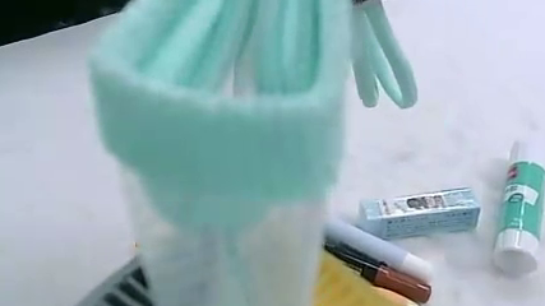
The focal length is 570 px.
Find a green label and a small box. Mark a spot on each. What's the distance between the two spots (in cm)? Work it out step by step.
Green label: at (522, 212), depth ≈ 27.6 cm
Small box: at (448, 209), depth ≈ 28.6 cm
Difference in the image plane ≈ 3.2 cm
Depth difference = 28.6 - 27.6 = 1.0 cm
Distance = √(difference in the image plane² + depth difference²) = √(3.2² + 1.0²) = 3.4 cm
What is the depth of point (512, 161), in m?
0.31
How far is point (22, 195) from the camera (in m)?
0.33
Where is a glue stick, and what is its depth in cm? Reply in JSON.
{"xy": [513, 253], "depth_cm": 26.3}
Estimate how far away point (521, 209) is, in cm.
27.8
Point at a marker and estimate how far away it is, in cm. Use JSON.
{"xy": [375, 247], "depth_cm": 28.4}
